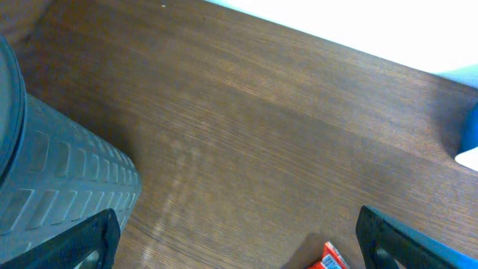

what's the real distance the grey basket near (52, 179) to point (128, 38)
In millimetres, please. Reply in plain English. That's roughly 362 mm.
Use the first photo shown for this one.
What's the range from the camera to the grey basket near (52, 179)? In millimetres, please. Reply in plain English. About 169 mm from the camera.
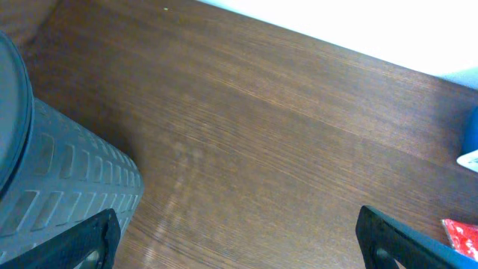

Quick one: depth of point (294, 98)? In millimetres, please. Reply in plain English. Maybe 412 mm.
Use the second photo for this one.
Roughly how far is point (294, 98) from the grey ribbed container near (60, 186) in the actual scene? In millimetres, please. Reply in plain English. Around 340 mm, point to point.
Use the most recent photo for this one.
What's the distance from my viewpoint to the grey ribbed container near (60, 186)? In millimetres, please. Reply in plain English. It's about 176 mm away.
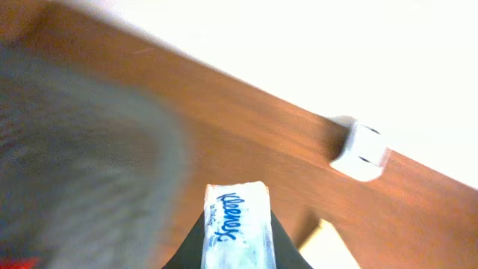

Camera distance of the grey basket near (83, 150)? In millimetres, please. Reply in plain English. 458 mm.
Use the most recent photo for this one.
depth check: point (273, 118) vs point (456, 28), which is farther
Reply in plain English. Probably point (273, 118).
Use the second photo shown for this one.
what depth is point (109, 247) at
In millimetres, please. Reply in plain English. Roughly 91 mm from the viewpoint.
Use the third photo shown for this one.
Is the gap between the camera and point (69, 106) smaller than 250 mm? no
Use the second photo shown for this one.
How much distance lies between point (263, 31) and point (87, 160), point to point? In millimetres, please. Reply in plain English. I get 367 mm.
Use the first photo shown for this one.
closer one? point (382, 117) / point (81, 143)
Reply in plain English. Point (81, 143), it seems.
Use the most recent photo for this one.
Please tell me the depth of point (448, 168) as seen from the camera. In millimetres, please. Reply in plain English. 750 mm.
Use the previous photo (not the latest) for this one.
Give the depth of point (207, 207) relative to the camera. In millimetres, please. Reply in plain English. Its depth is about 370 mm.
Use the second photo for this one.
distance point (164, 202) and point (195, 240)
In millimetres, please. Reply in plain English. My estimate is 74 mm.
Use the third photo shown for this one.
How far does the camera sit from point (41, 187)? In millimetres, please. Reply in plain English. About 416 mm.
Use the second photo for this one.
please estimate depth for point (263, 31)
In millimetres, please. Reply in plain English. That's 450 mm.
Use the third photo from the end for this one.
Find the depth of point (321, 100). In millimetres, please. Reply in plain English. Maybe 406 mm.
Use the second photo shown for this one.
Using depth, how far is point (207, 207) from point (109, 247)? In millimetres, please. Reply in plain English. Just about 287 mm.
